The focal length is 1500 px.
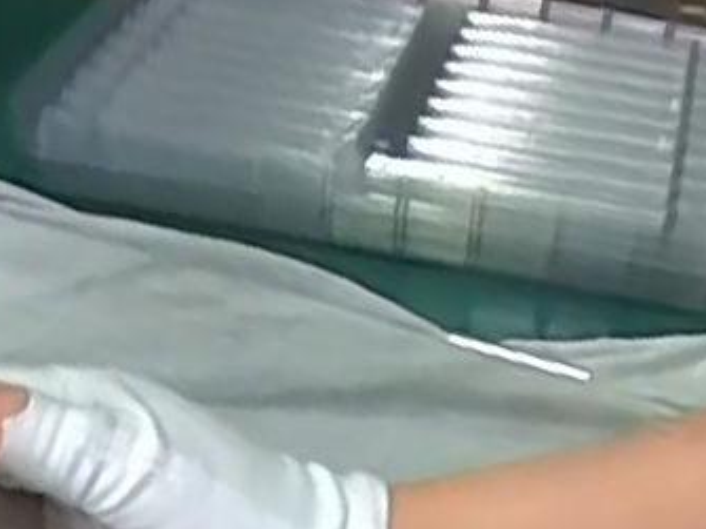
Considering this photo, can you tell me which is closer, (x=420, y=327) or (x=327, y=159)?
(x=420, y=327)

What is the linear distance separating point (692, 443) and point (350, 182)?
0.220 meters

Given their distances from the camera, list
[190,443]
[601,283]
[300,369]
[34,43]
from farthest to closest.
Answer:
[34,43]
[601,283]
[300,369]
[190,443]

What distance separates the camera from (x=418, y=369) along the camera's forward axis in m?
0.487

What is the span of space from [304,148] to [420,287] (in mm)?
69

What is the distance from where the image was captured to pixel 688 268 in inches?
20.77

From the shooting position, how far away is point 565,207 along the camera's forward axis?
0.532 meters

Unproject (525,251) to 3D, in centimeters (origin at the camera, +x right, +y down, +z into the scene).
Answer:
(6.3, -0.5, 54.3)

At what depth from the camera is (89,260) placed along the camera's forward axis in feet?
1.720

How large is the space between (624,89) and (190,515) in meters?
0.351

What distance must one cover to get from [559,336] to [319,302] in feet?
0.292

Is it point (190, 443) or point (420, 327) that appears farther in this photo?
point (420, 327)

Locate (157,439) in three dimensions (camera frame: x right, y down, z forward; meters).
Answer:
(-0.043, 0.038, 0.329)

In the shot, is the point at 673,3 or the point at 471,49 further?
the point at 673,3

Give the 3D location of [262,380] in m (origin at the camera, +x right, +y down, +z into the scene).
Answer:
(-0.029, 0.037, 0.484)

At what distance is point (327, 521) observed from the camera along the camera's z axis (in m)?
0.344

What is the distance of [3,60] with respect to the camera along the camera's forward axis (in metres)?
0.608

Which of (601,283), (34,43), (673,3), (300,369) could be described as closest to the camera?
(300,369)

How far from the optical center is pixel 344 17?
0.645 meters

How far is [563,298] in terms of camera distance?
54.6 centimetres

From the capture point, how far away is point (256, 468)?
13.70 inches

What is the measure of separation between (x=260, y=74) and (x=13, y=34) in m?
0.112

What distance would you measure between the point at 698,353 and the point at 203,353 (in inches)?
6.65
